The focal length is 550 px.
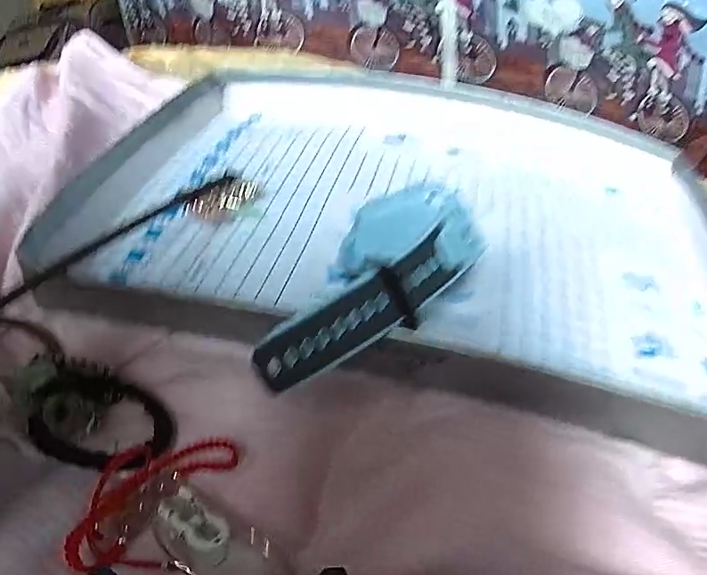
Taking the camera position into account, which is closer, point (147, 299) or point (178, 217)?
point (147, 299)

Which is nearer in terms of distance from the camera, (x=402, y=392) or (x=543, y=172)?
(x=402, y=392)

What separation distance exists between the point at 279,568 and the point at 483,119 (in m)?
0.327

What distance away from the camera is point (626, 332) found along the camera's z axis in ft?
0.761

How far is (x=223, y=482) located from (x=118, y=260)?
0.148m

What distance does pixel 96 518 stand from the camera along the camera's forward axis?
128 mm

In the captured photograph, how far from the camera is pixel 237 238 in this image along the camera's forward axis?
0.879 ft

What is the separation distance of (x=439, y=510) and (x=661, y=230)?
25.1 centimetres

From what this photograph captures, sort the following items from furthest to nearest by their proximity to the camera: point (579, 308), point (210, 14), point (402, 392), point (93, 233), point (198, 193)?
point (210, 14) → point (198, 193) → point (93, 233) → point (579, 308) → point (402, 392)

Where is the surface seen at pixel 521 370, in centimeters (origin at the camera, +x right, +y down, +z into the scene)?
(5.7, 2.5, 17.8)

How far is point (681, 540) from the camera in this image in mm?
151

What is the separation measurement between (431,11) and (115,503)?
97.6 cm

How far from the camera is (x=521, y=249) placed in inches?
10.62

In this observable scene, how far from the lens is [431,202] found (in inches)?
8.87

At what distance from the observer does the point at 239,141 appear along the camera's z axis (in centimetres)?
35.6

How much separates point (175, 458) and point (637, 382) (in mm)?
187

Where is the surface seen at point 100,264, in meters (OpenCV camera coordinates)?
(-0.126, -0.016, 0.259)

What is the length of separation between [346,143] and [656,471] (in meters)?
0.260

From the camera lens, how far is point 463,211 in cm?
22.7

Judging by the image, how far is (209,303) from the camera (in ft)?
0.650

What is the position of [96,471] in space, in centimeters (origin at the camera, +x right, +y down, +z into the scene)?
(-7.6, 5.3, 14.3)

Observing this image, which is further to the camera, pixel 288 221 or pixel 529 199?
pixel 529 199

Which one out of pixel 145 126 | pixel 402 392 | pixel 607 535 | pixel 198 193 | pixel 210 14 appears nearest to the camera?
pixel 607 535
